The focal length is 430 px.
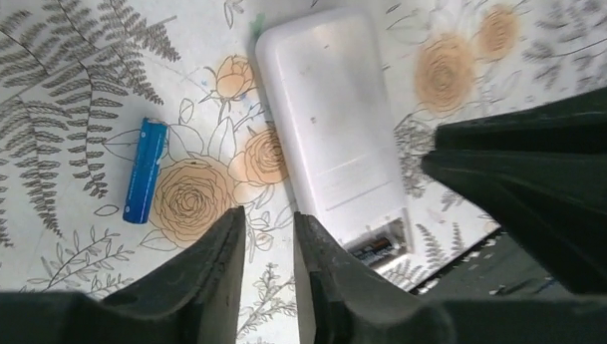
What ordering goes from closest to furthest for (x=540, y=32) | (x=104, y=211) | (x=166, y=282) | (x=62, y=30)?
(x=166, y=282), (x=62, y=30), (x=104, y=211), (x=540, y=32)

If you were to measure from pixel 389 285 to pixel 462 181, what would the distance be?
8.9 centimetres

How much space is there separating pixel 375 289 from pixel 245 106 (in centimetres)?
12.5

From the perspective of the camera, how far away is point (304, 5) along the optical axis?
0.190m

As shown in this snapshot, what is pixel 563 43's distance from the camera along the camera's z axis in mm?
267

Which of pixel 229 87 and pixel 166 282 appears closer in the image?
pixel 166 282

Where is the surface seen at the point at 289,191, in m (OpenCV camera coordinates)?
(-0.007, 0.010, 0.207)

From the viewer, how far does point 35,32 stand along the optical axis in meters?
0.147

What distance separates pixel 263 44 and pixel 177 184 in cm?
7.0

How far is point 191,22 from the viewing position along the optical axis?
170mm

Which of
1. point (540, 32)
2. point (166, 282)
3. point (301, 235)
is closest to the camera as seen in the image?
point (166, 282)

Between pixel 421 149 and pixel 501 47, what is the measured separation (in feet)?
0.246

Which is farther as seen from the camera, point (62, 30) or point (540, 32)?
point (540, 32)

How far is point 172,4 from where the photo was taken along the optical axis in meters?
0.166

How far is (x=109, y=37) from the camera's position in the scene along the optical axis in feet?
0.518

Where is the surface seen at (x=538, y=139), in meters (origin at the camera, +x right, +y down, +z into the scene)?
(0.079, -0.011, 0.149)

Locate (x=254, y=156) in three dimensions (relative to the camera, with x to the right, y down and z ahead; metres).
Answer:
(-0.023, -0.007, 0.195)

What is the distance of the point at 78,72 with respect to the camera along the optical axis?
0.156 meters

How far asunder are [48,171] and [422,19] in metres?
0.185

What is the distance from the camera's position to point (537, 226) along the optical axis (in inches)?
6.16

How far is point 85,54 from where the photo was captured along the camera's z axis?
6.13 inches

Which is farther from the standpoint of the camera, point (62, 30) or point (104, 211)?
point (104, 211)

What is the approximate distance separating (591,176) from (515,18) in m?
0.158
